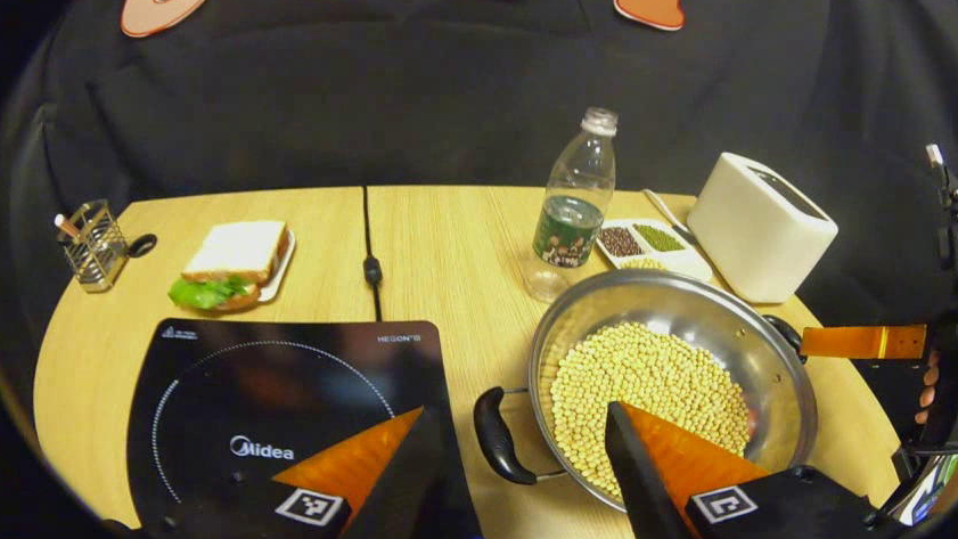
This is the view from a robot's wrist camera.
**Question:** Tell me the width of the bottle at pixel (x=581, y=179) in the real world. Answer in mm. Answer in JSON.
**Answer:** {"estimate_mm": 54}

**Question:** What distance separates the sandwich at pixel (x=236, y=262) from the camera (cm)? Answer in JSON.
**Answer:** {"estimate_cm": 31.1}

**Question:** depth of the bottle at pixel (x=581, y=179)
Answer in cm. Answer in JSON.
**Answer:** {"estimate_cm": 30.4}

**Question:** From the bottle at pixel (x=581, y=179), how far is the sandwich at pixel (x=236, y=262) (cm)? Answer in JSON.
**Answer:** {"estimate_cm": 36.8}

